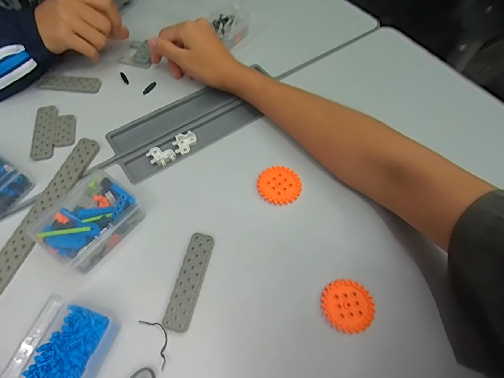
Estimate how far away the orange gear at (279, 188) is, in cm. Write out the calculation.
Endpoints: (256, 185), (302, 185)
True size ≈ 5.3 cm
Size in pixels = 302 - 256 = 46 px
Focal length ≈ 290 px
Distance = focal length × true size / size in pixels = 290 × 5.3 / 46 = 33.4 cm
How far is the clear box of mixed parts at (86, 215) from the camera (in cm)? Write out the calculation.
Endpoints: (52, 254), (124, 187)
True size ≈ 10.3 cm
Size in pixels = √((124 - 52)² + (254 - 187)²) = 98 px
Distance = focal length × true size / size in pixels = 290 × 10.3 / 98 = 30.5 cm
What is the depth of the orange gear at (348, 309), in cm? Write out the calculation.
Endpoints: (347, 279), (347, 333)
True size ≈ 5.2 cm
Size in pixels = 333 - 279 = 54 px
Distance = focal length × true size / size in pixels = 290 × 5.2 / 54 = 27.9 cm
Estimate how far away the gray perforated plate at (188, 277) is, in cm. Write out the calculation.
Endpoints: (205, 234), (172, 331)
True size ≈ 10.2 cm
Size in pixels = √((205 - 172)² + (331 - 234)²) = 102 px
Distance = focal length × true size / size in pixels = 290 × 10.2 / 102 = 29.0 cm
